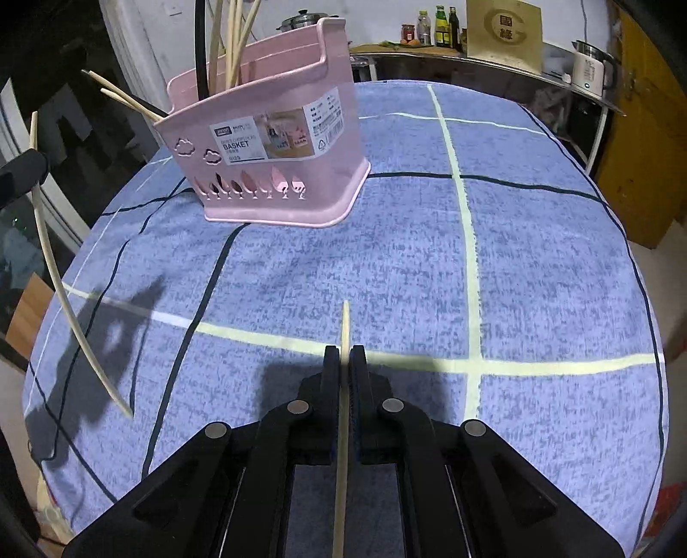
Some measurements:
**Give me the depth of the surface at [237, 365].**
about 0.136 m

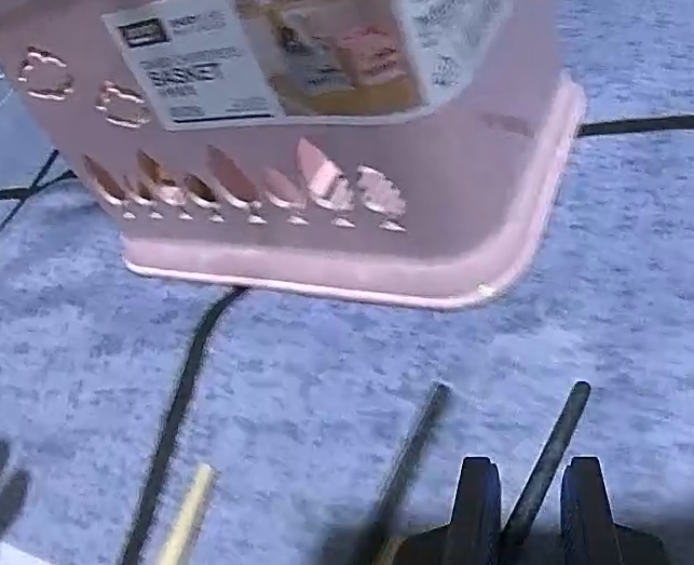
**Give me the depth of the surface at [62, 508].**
about 0.169 m

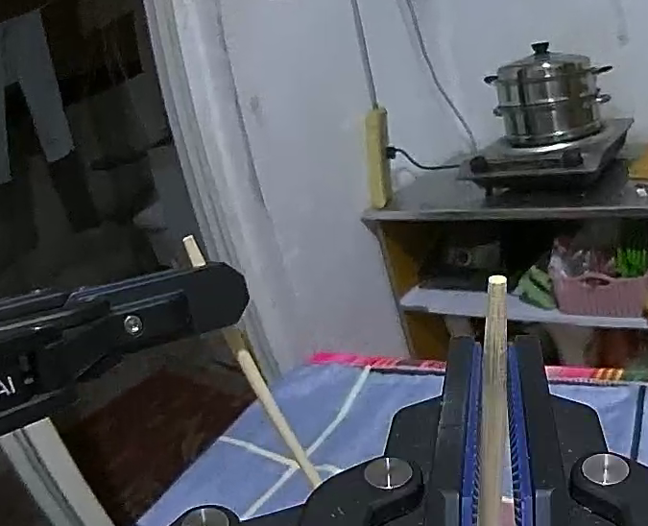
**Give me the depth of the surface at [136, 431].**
about 2.107 m

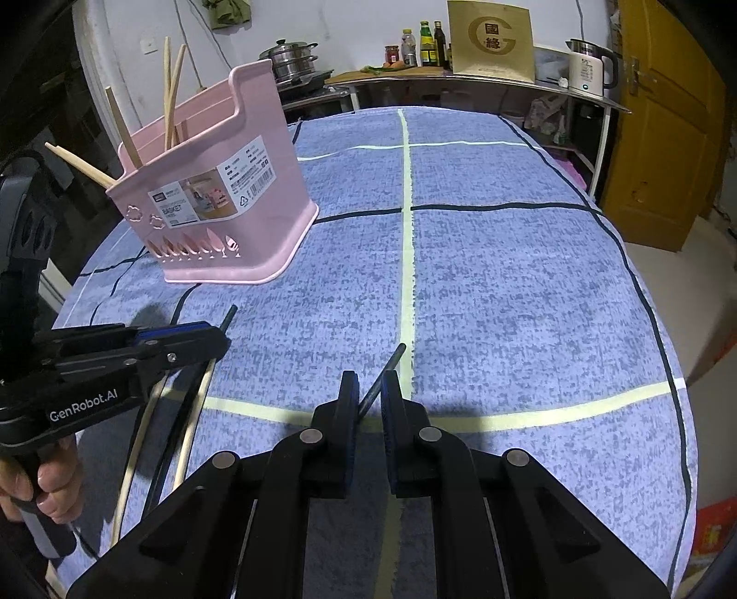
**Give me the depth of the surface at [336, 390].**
about 0.129 m

